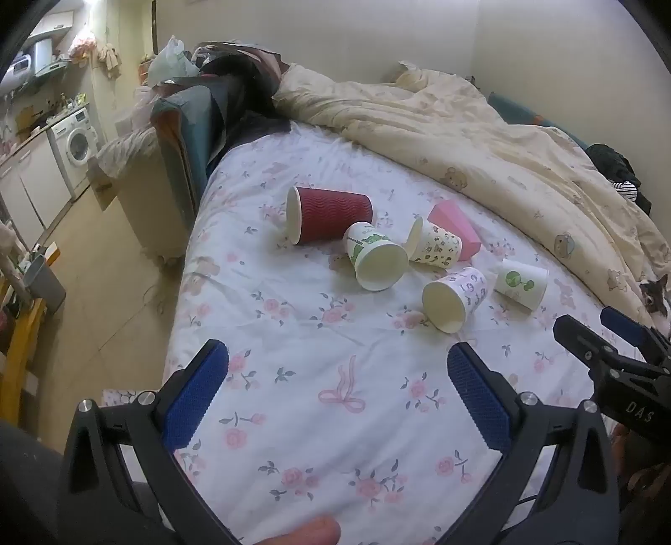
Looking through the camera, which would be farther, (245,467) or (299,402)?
(299,402)

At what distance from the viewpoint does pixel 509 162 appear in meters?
0.578

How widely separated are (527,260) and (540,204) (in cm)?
14.2

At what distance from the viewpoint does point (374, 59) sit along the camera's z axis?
1145mm

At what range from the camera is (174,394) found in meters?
0.067

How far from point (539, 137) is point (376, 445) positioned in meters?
1.047

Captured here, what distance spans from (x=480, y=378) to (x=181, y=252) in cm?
99.9

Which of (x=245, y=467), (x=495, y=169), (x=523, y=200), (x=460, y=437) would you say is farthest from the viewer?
(x=495, y=169)

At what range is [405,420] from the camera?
0.734ft

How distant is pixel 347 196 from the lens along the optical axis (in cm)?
37.5

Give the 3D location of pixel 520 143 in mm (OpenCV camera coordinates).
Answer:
(656, -450, 671)

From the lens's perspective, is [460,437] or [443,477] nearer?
[443,477]

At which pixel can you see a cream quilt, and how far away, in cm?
(482,138), 68.7 cm

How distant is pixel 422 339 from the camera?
0.294 metres

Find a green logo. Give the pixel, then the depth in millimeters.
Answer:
(516, 280), 312 millimeters

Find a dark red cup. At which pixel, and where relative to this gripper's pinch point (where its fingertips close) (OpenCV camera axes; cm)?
[329, 215], offset (-1.0, -11.0, 22.4)

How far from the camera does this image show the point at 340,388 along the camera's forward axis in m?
0.243

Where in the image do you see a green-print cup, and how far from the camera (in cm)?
(375,256), 30.4 cm

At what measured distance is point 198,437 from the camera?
17.5 centimetres

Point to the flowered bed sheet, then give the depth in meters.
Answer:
[294,336], 0.283 meters

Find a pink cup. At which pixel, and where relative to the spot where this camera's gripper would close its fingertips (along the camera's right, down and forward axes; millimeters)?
[455,229], offset (192, -100, 254)

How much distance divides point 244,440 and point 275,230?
0.308 metres

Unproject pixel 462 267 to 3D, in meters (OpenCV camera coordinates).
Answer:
(0.205, -0.003, 0.387)
